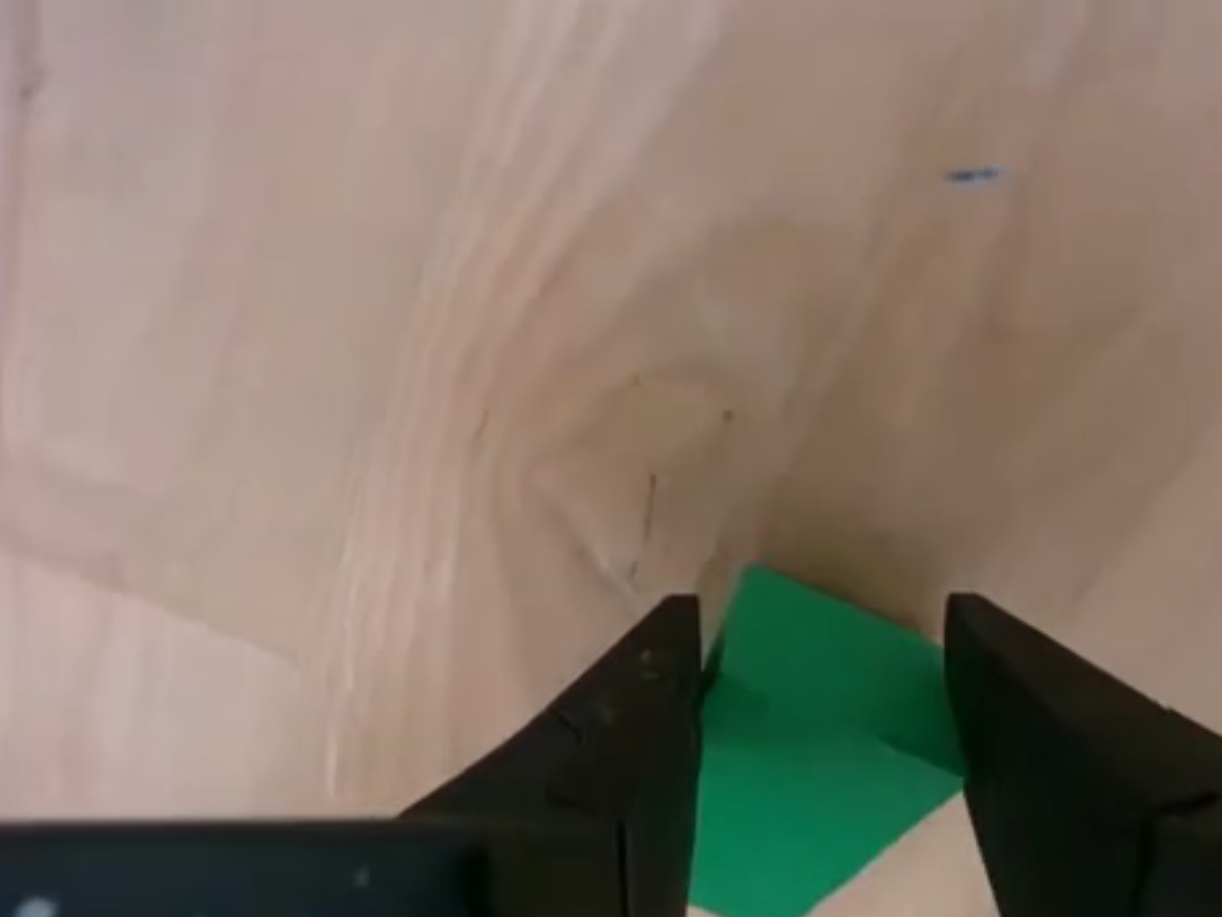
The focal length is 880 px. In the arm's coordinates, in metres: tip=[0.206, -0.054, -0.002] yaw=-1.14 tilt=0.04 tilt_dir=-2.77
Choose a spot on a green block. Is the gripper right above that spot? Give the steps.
Green block: at (805, 743)
Going straight down, the gripper lands at: (813, 646)
Error right in the picture: about -0.003 m
Error up in the picture: about -0.002 m
Picture right, in the arm's axes = (cos(yaw), sin(yaw)) = (cos(-1.14), sin(-1.14)) = (0.418, -0.909)
Picture up, in the arm's axes = (-sin(yaw), cos(yaw)) = (0.909, 0.418)
Move = error right * picture right + error up * picture up = -0.003 * (0.418, -0.909) + (-0.002) * (0.909, 0.418) = (-0.003, 0.002) m
New position = tip + move = (0.206, -0.054) + (-0.003, 0.002) = (0.203, -0.052) m
Length of the move = sqrt((-0.003)^2 + 0.002^2) = 0.004 m
Lined up (within 0.02 m)? 0.004 < 0.02, so yes
